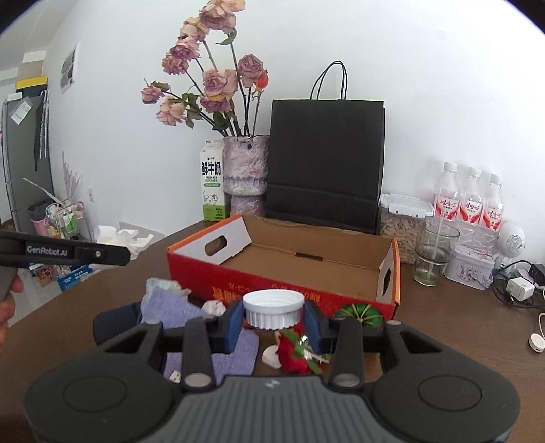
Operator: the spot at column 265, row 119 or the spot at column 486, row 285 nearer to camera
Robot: the spot at column 486, row 285
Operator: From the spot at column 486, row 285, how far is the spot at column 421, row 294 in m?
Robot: 0.17 m
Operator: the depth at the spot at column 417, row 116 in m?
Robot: 0.45 m
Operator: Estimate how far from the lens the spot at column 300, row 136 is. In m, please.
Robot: 0.50 m
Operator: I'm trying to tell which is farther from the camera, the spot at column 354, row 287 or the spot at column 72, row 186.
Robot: the spot at column 72, row 186
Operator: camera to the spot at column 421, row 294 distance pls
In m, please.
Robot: 0.39 m
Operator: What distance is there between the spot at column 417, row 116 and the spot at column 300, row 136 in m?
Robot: 0.28 m
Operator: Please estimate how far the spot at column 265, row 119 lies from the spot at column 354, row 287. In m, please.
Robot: 0.50 m
